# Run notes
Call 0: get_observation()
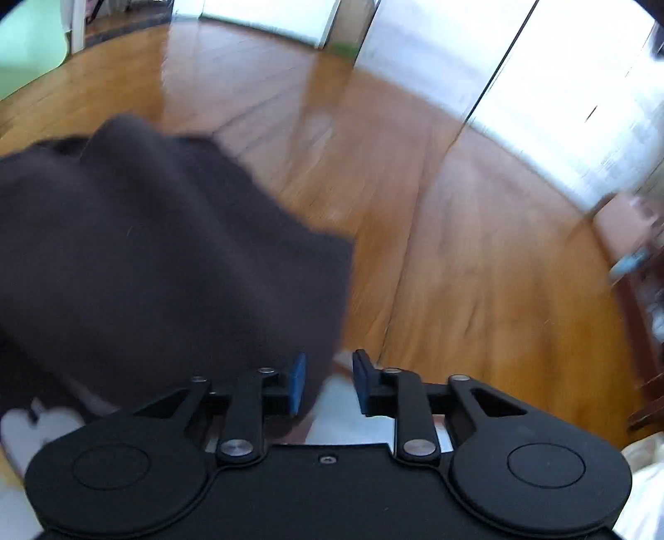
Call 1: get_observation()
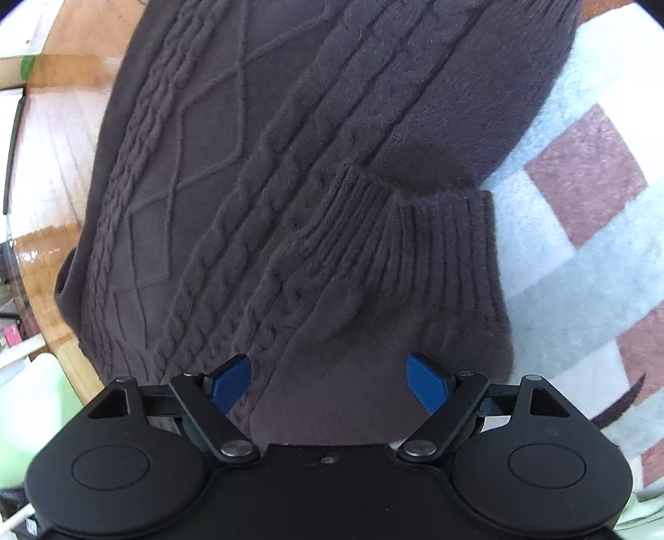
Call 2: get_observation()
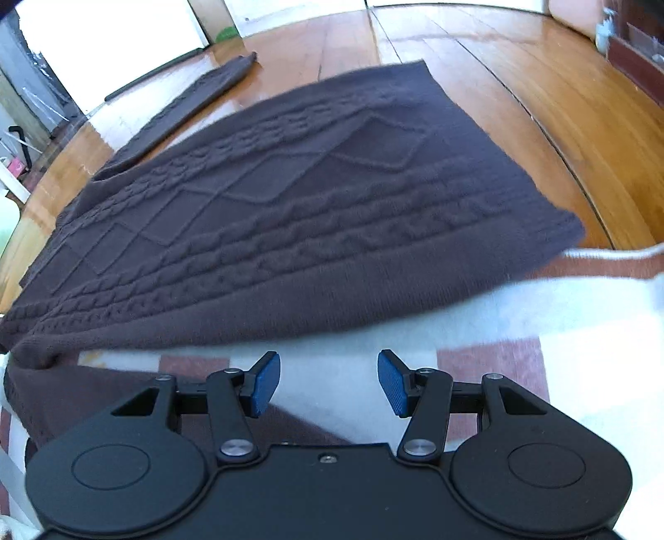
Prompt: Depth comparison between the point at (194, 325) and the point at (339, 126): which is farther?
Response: The point at (339, 126) sits farther back.

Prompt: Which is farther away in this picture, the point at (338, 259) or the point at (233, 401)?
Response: The point at (338, 259) sits farther back.

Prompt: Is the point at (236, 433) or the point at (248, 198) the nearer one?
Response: That would be the point at (236, 433).

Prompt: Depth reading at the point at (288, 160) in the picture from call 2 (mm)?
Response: Around 284 mm.

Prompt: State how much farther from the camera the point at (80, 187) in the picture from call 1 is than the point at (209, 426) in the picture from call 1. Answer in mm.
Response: 313 mm behind.

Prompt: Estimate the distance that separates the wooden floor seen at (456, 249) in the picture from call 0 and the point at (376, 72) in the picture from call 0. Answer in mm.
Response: About 870 mm, straight-line.

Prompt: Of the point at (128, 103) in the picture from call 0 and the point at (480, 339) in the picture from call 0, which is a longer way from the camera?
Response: The point at (128, 103) in the picture from call 0 is farther.

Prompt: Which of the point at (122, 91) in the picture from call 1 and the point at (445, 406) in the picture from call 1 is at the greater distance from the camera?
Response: The point at (122, 91) in the picture from call 1 is the farther one.

